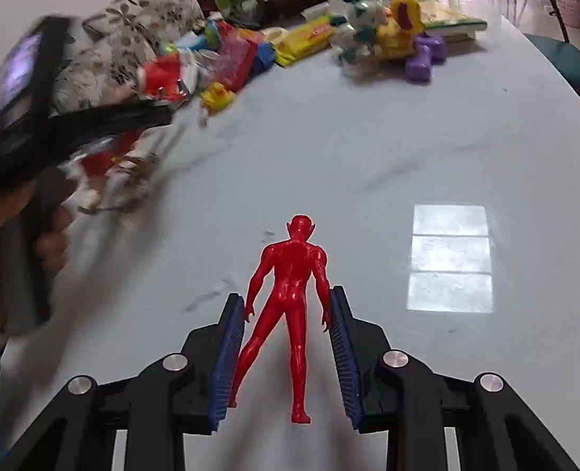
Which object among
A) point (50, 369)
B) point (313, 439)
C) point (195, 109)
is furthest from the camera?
point (195, 109)

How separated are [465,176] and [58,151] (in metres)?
0.24

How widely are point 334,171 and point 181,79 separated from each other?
0.29 m

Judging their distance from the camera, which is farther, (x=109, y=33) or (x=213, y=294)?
(x=109, y=33)

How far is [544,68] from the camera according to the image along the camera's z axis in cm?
22.3

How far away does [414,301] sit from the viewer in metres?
0.14

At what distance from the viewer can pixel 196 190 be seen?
0.26 m

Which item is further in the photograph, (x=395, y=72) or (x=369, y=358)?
(x=395, y=72)

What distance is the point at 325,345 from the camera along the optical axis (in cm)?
14.8

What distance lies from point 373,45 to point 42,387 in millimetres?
415

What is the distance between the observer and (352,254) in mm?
174

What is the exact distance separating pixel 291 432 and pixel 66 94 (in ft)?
5.71

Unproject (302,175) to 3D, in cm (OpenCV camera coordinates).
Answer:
(0.9, -4.2, 22.6)

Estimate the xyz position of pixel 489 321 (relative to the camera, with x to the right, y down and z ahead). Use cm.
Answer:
(9.3, 4.1, 12.7)

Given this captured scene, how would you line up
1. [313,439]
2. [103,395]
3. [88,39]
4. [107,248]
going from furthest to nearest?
[88,39]
[107,248]
[313,439]
[103,395]

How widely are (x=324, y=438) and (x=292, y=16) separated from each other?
0.61m

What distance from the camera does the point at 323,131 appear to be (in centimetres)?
25.2

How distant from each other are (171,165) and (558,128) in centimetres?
34.8

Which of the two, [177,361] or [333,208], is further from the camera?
[333,208]

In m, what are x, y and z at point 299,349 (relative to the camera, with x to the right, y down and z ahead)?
(0.004, 0.043, 0.116)

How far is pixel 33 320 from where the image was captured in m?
0.16

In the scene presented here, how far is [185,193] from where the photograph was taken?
0.26m

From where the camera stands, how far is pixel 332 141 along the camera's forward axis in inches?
9.45
